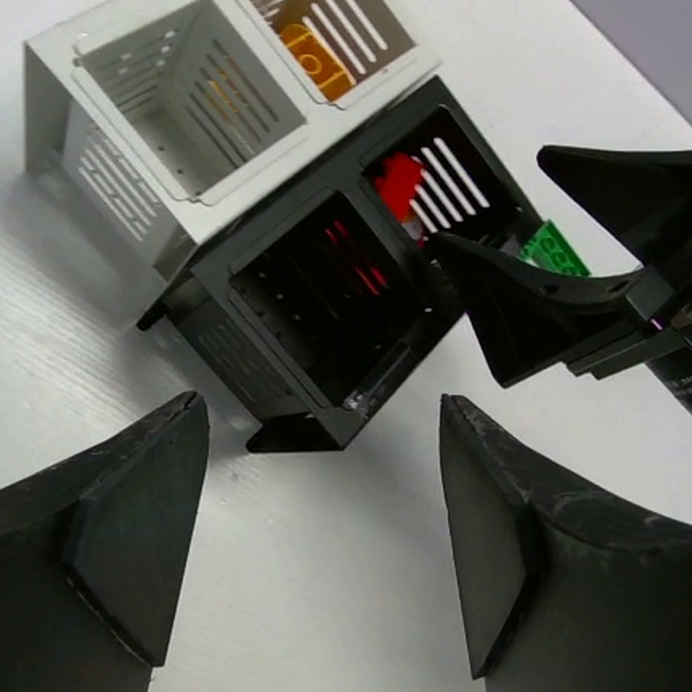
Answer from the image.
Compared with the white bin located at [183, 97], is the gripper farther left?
No.
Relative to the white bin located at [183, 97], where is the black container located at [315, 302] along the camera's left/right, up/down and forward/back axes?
74 mm right, then 117 mm down, then 38 mm forward.
